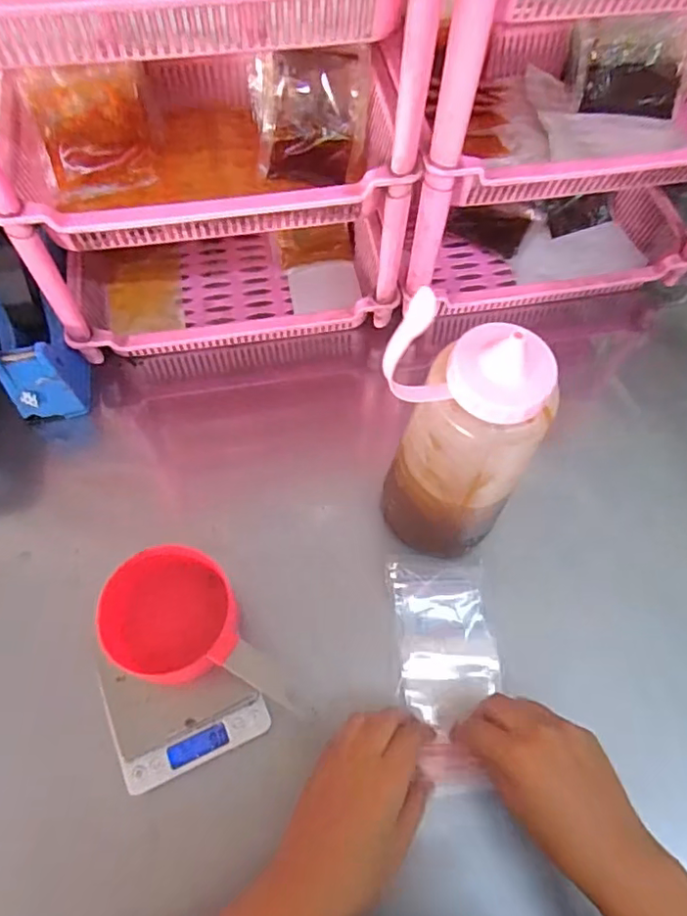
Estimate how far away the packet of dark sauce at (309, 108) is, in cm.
48.7
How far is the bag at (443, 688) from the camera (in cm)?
44.8
